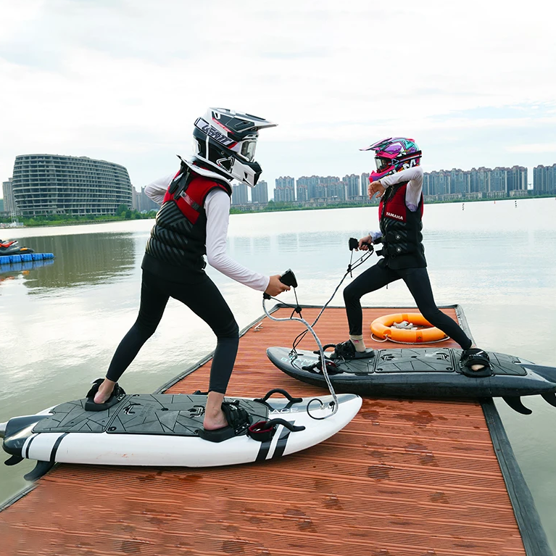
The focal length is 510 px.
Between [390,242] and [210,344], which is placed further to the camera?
[210,344]

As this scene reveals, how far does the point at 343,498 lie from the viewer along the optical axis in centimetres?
313

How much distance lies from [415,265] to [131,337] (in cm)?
264

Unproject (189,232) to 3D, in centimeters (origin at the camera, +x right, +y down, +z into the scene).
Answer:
(-60, -31, 344)

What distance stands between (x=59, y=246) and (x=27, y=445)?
36.2m

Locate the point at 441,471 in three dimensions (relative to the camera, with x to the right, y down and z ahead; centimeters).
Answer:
(110, 131, 340)

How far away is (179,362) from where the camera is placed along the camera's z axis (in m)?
7.74

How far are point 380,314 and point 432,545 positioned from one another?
20.1ft

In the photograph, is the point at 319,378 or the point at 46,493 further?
the point at 319,378

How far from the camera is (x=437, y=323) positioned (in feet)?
15.4

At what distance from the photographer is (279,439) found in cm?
356

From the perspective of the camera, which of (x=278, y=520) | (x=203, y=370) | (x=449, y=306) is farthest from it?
(x=449, y=306)

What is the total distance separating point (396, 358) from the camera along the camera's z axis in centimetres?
510

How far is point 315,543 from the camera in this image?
8.92ft

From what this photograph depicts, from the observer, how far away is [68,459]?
3.60m

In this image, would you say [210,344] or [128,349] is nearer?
[128,349]

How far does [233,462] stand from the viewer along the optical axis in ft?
11.5

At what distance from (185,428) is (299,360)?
1839mm

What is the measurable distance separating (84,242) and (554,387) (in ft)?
133

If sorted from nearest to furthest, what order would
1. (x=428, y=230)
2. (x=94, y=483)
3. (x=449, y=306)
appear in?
(x=94, y=483)
(x=449, y=306)
(x=428, y=230)

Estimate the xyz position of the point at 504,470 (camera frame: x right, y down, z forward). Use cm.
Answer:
(151, 128, 335)

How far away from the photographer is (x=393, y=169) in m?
4.68

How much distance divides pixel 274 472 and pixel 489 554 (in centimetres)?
143
